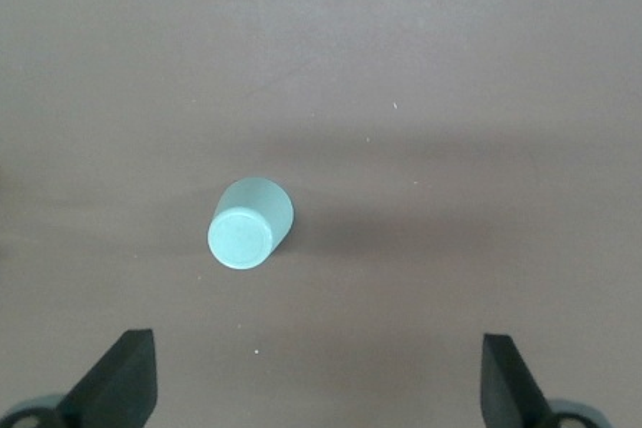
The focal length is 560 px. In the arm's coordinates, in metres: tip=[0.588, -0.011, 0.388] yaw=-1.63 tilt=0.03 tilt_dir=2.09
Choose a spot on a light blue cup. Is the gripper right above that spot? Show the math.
Light blue cup: pixel (252, 218)
Spot straight below the gripper: (355, 153)
Gap right in the picture ≈ -0.087 m
Gap up in the picture ≈ -0.043 m
Picture right, in the arm's axes = (cos(yaw), sin(yaw)) = (cos(-1.63), sin(-1.63)) = (-0.059, -0.998)
Picture up, in the arm's axes = (-sin(yaw), cos(yaw)) = (0.998, -0.059)
Move = gap right · picture right + gap up · picture up = -0.087 · (-0.059, -0.998) + (-0.043) · (0.998, -0.059) = (-0.038, 0.089) m
Target = tip + move = (0.588, -0.011) + (-0.038, 0.089) = (0.550, 0.078) m
Length of the move = √((-0.038)² + 0.089²) = 0.097 m
Lined up (within 0.02 m)? 0.097 ≥ 0.02, so no
